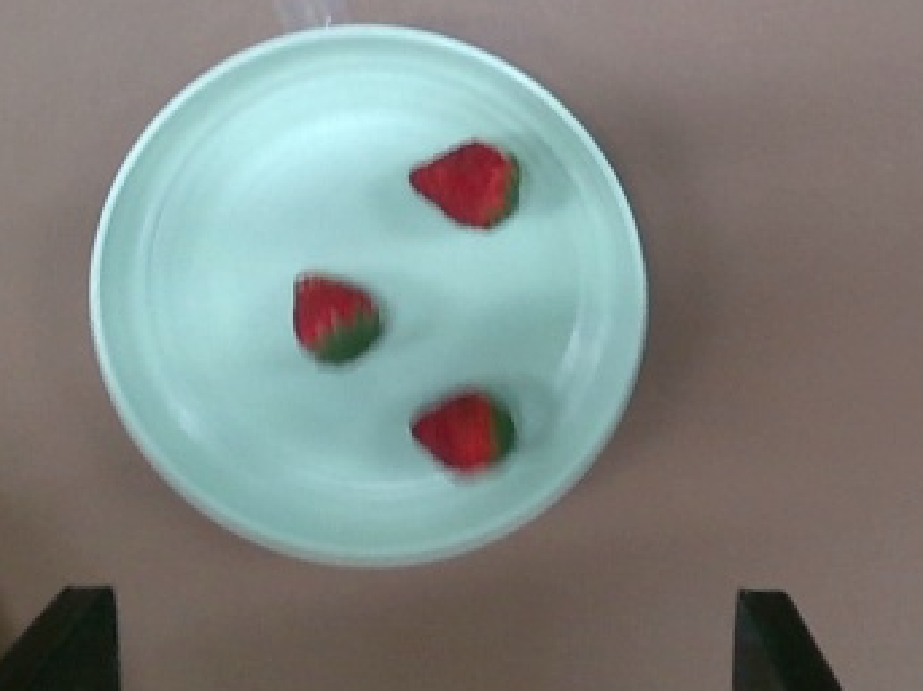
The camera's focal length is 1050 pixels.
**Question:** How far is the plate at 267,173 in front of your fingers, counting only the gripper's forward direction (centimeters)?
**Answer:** 22.6

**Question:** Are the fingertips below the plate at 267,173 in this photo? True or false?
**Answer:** true

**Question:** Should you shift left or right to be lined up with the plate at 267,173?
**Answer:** left

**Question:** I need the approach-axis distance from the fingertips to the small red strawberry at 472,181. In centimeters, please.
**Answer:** 20.5

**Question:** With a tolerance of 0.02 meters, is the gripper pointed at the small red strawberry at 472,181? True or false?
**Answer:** false

